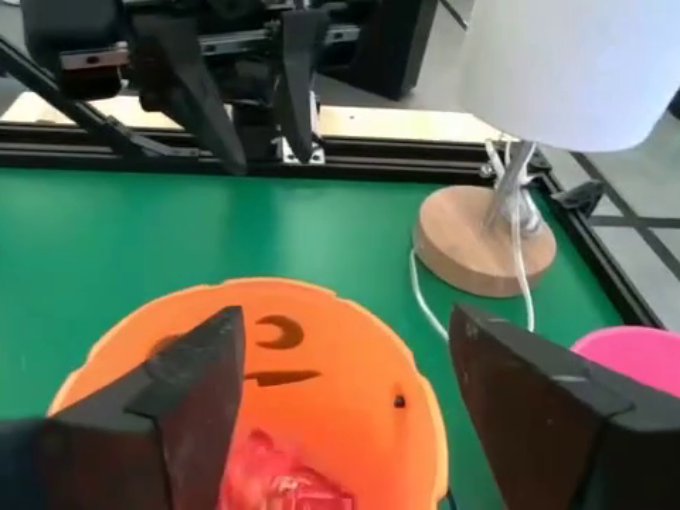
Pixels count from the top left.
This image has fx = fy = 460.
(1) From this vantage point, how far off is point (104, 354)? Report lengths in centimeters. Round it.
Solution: Estimated at 21 cm.
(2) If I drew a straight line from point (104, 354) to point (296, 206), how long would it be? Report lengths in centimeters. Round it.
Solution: Estimated: 33 cm.
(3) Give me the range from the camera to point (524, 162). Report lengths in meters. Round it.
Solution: Looks like 0.43 m.
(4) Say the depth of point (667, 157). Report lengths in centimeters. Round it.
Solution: About 252 cm from the camera.
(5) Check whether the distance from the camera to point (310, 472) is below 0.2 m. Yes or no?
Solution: No
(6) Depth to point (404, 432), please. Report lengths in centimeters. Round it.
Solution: About 24 cm from the camera.
